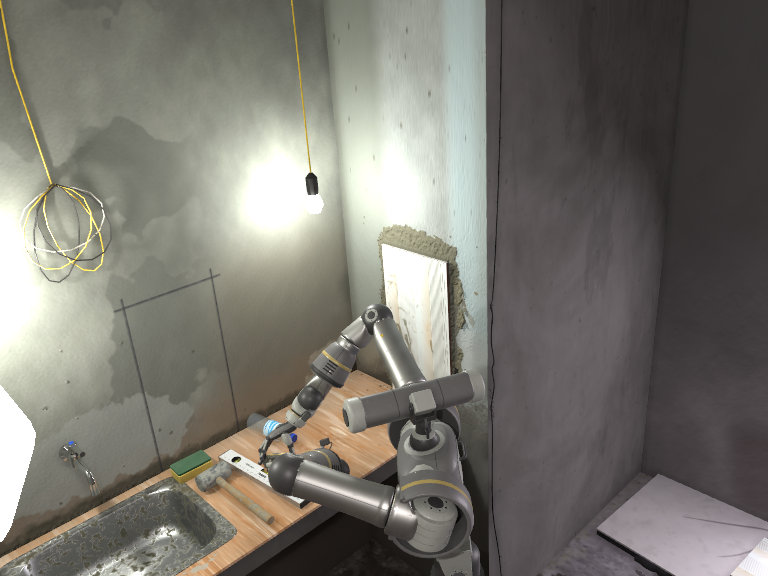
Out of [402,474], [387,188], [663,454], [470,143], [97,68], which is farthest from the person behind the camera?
[663,454]

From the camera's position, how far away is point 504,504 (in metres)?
2.564

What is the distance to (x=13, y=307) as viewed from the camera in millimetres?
1821

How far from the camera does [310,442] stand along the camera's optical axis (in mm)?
2374

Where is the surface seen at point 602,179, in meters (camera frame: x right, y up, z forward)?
(0.789, 0.392, 2.480)

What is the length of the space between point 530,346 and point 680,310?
101.3cm

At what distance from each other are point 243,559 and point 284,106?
1.402 meters

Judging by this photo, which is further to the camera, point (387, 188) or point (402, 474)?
point (387, 188)

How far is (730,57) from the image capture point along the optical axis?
2561mm

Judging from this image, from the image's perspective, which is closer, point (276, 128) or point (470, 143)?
point (470, 143)

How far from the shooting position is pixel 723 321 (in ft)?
9.539

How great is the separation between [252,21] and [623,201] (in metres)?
1.505

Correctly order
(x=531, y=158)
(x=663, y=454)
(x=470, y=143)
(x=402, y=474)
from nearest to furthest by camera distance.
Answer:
1. (x=402, y=474)
2. (x=470, y=143)
3. (x=531, y=158)
4. (x=663, y=454)

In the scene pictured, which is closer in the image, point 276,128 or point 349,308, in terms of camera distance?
point 276,128

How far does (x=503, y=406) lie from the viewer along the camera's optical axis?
2.386 meters

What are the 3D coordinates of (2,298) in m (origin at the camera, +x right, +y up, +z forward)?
(-0.998, -0.027, 1.796)

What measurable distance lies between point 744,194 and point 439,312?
4.443 ft

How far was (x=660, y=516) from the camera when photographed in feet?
10.258

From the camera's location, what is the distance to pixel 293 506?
6.826 ft

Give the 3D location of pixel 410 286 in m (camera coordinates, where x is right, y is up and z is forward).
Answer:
(0.092, 0.005, 2.371)

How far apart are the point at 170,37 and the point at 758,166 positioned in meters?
2.151

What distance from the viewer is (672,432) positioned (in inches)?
128.50

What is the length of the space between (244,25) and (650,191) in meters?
1.701
